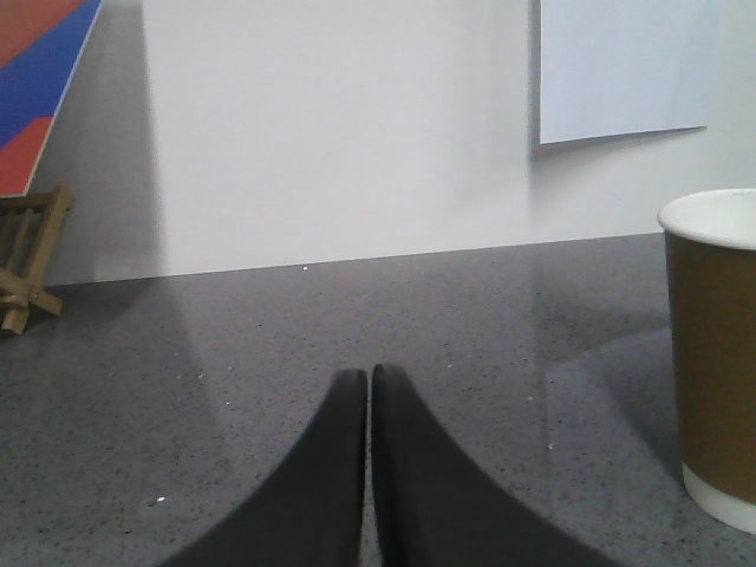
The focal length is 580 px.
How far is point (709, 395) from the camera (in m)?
0.246
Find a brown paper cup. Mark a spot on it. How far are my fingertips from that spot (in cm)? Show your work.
Where the fingertips would meet: pixel (370, 403), depth ≈ 12.0 cm
Brown paper cup: pixel (712, 443), depth ≈ 25.1 cm
Forward = object depth − fingertip depth = 25.1 − 12.0 = 13.1 cm
Right of the fingertips ≈ 14.6 cm
Down from the fingertips ≈ 4.9 cm
Straight-line distance = √(forward² + right² + down²) = √(13.1² + 14.6² + 4.9²) = 20.2 cm
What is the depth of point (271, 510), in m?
0.069
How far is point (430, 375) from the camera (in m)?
0.400
